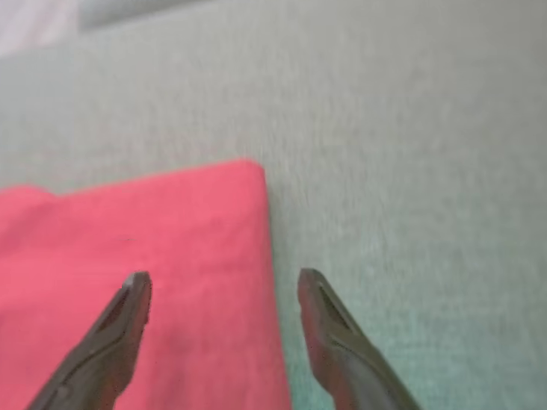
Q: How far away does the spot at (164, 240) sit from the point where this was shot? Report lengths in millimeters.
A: 146 mm
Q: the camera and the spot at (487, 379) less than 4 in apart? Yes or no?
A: No
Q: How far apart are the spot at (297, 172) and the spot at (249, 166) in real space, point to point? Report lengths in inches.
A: 1.3 in
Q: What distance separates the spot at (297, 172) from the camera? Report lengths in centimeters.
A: 19.5 cm
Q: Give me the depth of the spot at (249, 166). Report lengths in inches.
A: 6.8 in
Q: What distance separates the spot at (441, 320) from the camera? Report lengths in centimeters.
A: 14.6 cm
